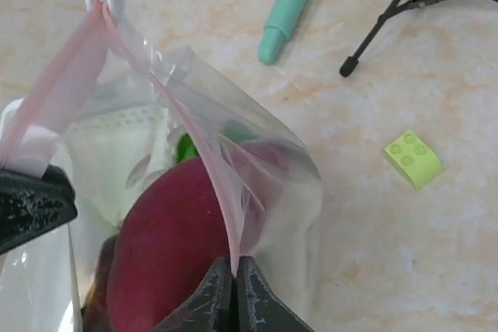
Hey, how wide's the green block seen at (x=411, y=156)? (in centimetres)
3.5 centimeters
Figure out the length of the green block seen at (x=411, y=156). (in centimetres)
5.0 centimeters
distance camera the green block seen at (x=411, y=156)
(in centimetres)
43.7 centimeters
